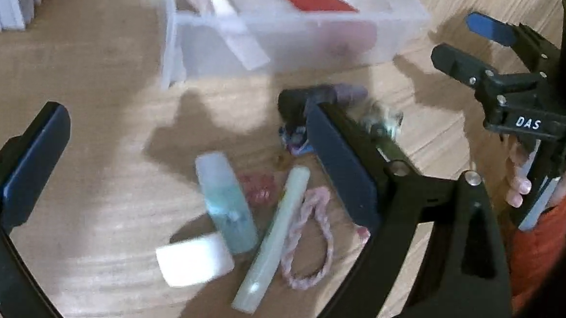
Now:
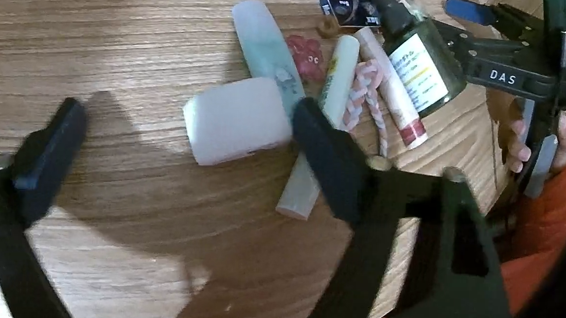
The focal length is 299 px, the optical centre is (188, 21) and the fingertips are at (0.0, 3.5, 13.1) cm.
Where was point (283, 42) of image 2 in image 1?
[238, 186]
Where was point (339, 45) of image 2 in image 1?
[289, 177]
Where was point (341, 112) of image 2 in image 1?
[282, 239]
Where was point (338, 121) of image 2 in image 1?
[279, 247]
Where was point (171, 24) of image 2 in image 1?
[147, 176]
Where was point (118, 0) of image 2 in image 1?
[102, 157]
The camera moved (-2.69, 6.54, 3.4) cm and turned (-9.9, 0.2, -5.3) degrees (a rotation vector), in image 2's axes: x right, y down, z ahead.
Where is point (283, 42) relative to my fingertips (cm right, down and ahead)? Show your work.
Match in image 1: (238, 186)
Lens distortion: too large to triangulate
Depth ≈ 14.9 cm
Right of the camera ≈ 4.9 cm
Down from the camera ≈ 1.0 cm
From the fingertips = (right, down, depth) - fingertips = (4.9, 1.0, 14.9) - (0.0, 3.5, 13.1) = (4.9, -2.5, 1.8) cm
Between the fingers? no
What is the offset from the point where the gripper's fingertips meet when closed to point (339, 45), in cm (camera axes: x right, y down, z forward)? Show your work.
Match in image 1: (289, 177)
Lens distortion: too large to triangulate
Depth ≈ 15.6 cm
Right of the camera ≈ 8.6 cm
Down from the camera ≈ 1.4 cm
From the fingertips = (right, down, depth) - fingertips = (8.6, 1.4, 15.6) - (0.0, 3.5, 13.1) = (8.6, -2.1, 2.5) cm
Between the fingers? no
